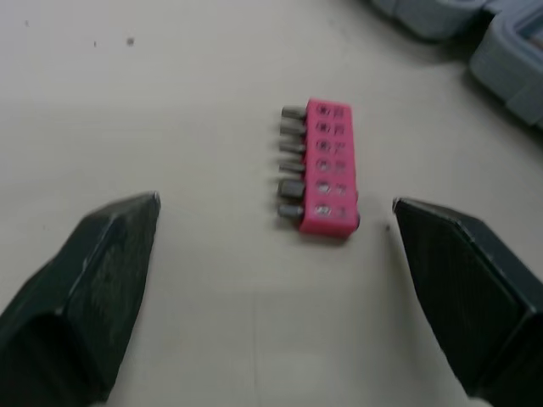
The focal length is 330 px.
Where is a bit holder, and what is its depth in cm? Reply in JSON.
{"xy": [327, 169], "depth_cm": 11.7}
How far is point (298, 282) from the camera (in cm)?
11.0
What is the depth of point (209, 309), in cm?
10.4
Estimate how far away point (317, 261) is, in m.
0.113
